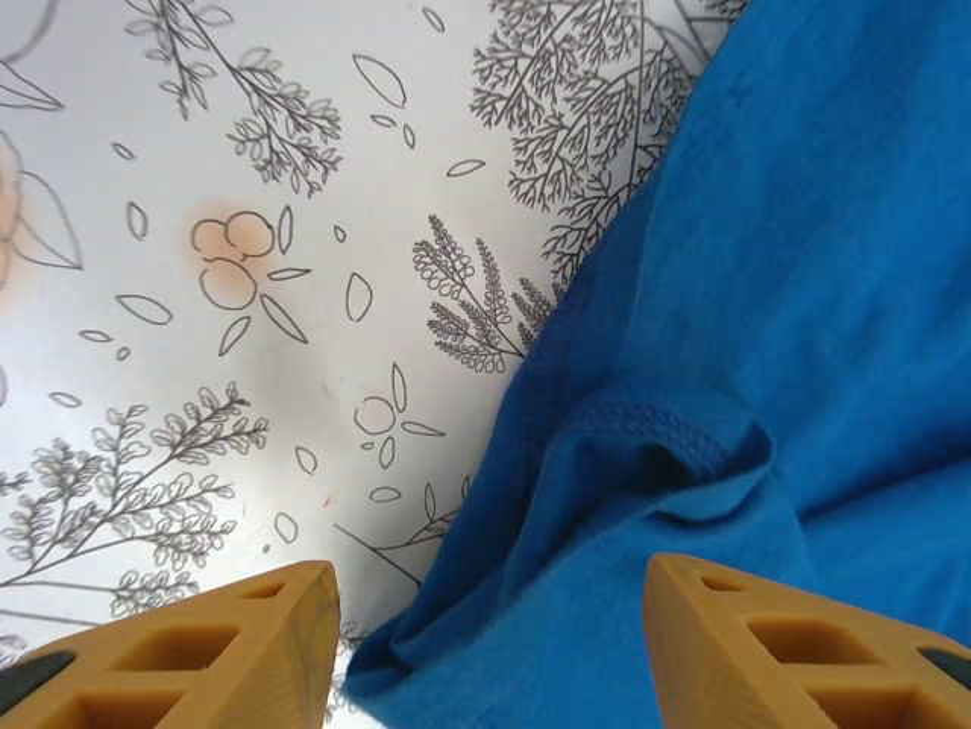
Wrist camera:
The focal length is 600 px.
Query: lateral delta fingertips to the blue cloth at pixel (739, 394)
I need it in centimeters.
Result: 6.0 cm right
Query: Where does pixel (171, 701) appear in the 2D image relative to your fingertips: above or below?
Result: below
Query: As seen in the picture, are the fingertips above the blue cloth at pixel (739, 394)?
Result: no
